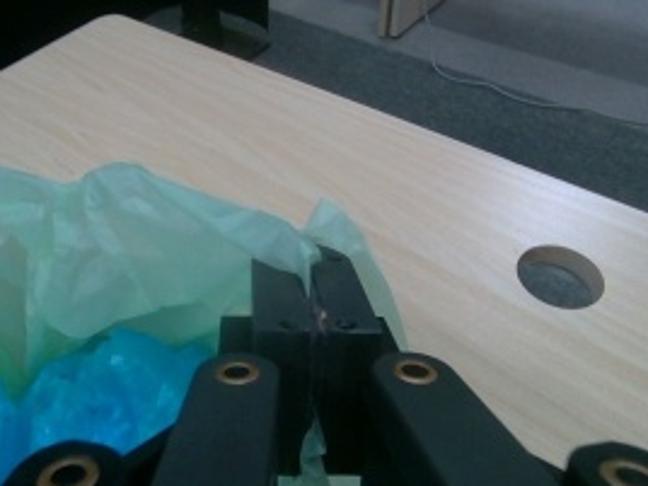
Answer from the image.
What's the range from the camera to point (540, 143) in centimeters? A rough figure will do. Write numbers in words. one hundred forty-four centimetres
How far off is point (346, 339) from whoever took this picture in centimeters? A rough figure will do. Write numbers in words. eight centimetres
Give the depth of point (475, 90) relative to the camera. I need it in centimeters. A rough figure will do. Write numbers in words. one hundred sixty centimetres
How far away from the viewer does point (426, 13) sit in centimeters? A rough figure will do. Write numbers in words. one hundred eighty-nine centimetres
